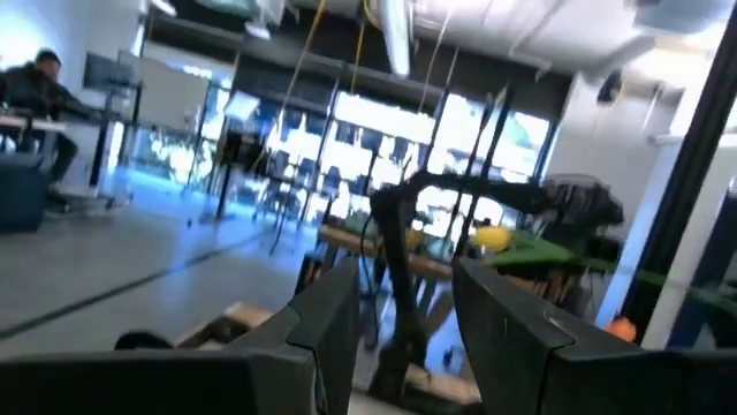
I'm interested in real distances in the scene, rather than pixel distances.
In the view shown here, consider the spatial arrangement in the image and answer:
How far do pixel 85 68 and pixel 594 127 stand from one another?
16.461ft

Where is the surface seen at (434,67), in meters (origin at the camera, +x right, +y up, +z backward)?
(0.755, 1.736, -4.501)

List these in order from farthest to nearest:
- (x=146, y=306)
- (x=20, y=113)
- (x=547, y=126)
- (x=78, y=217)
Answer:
(x=547, y=126)
(x=78, y=217)
(x=20, y=113)
(x=146, y=306)

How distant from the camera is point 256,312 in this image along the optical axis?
88.2 cm

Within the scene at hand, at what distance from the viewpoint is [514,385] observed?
71 millimetres

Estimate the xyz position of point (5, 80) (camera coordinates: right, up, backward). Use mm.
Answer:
(-2680, 955, -2702)

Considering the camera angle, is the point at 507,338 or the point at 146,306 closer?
the point at 507,338

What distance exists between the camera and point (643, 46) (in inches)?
133.63

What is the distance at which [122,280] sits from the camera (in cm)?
253.3

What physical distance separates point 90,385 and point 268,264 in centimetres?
380.6

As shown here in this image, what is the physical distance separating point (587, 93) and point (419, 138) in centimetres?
192.2

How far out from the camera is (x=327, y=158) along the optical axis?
186.20 inches

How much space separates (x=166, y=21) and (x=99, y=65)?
6.113 ft

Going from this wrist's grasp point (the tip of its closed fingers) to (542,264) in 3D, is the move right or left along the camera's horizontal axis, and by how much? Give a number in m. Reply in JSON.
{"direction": "right", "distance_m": 0.232}

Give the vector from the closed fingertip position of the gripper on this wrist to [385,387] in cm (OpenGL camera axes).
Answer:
(1.5, -31.8, -59.9)

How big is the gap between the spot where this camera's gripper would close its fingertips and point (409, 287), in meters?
0.602

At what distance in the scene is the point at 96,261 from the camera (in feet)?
8.846

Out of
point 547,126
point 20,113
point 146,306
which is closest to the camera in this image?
point 146,306

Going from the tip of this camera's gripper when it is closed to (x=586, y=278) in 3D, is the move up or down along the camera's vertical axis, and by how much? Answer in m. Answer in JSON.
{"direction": "down", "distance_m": 0.076}

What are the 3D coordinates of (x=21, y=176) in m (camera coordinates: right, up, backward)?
(-2.520, 0.245, -2.649)

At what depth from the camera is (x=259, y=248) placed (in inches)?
159.80

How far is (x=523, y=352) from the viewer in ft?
0.218

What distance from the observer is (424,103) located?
455.8 centimetres

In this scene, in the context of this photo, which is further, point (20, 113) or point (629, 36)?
point (629, 36)

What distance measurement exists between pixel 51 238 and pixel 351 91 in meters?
3.309

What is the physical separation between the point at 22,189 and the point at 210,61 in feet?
8.842

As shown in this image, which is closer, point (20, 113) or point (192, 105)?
point (20, 113)
